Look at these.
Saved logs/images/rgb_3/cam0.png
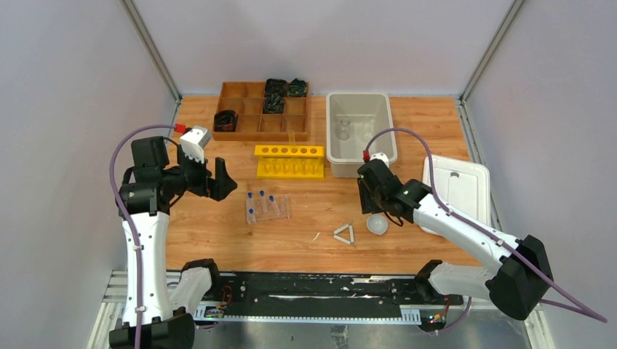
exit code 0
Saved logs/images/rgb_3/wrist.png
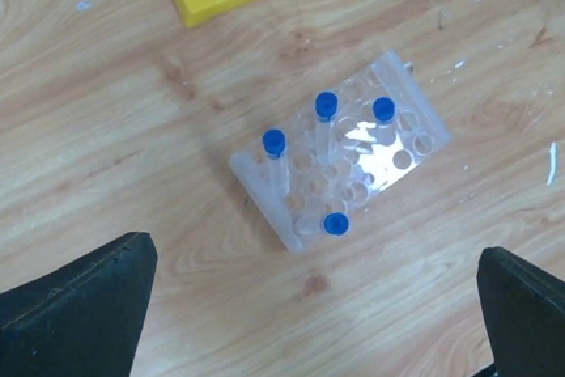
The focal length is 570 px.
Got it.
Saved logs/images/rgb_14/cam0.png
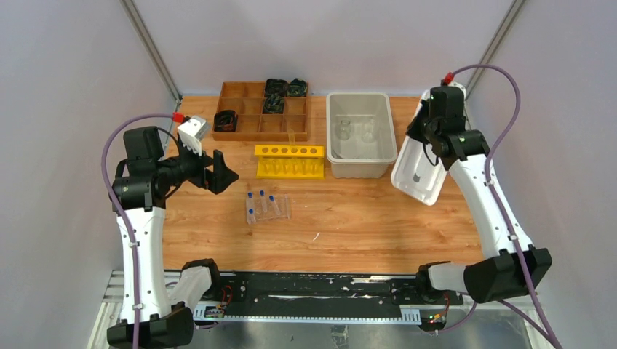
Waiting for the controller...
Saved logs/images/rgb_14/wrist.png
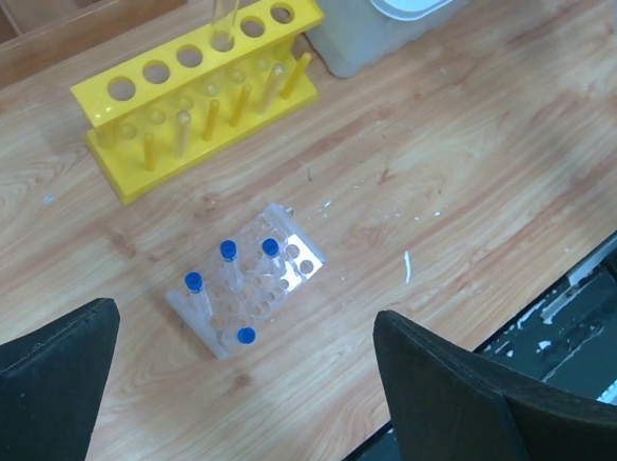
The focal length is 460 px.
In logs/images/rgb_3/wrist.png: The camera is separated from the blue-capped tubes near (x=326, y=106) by 324 mm.
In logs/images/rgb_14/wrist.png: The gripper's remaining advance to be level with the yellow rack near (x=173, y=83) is 260 mm.
